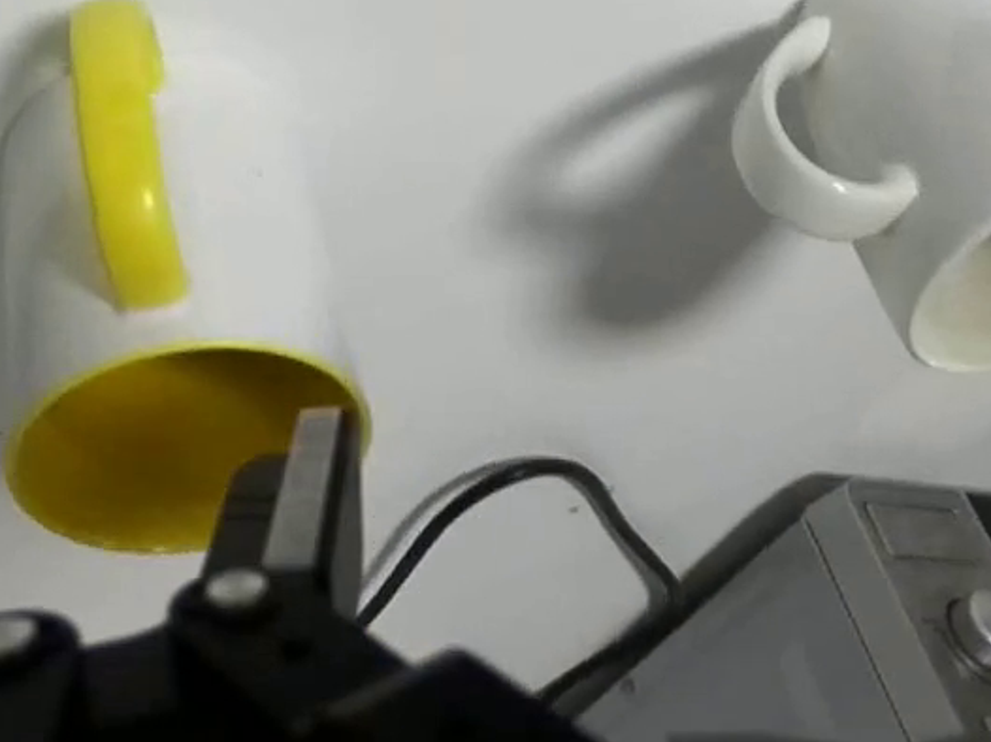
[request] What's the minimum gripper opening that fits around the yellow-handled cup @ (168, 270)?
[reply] Width-wise, the yellow-handled cup @ (168, 270) comes in at 7.1cm.
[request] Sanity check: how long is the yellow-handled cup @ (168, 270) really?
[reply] From one end to the other, the yellow-handled cup @ (168, 270) is roughly 12.0cm.
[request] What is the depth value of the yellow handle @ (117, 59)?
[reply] In camera coordinates, the yellow handle @ (117, 59) has a depth of 26.0cm.
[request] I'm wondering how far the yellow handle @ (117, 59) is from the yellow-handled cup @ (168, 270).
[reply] The yellow-handled cup @ (168, 270) and the yellow handle @ (117, 59) sit about 4.4cm from each other.
